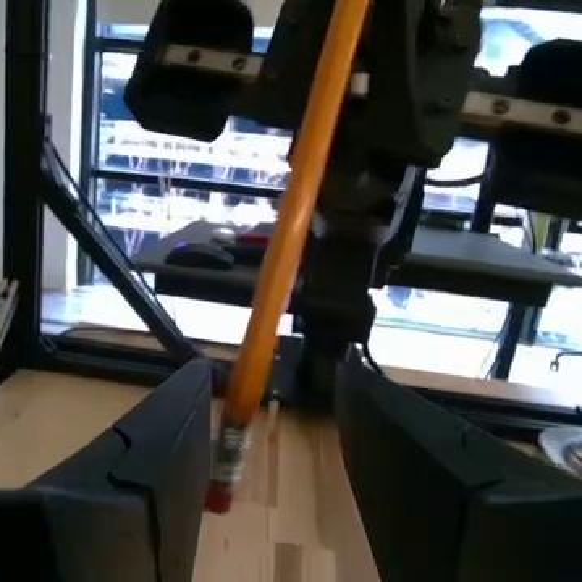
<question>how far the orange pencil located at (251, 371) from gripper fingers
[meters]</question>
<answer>0.009 meters</answer>
